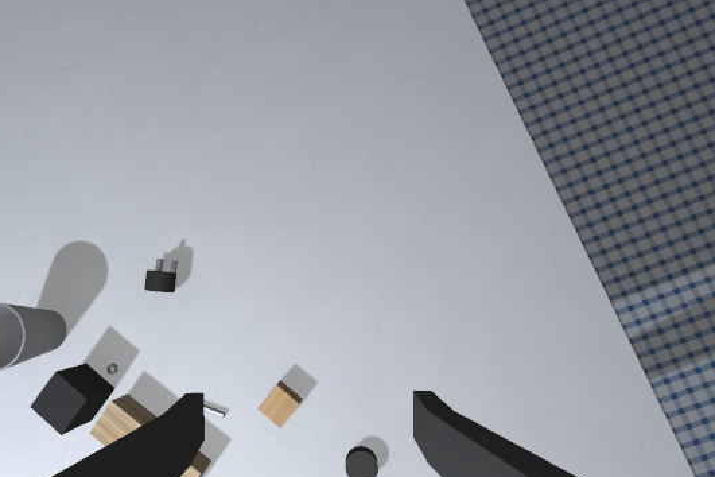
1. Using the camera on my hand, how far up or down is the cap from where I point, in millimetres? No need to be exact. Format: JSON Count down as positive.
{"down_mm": 188}
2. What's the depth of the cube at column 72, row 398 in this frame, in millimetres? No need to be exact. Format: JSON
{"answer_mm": 453}
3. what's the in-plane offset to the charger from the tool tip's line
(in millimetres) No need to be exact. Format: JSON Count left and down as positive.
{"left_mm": 186, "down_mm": -33}
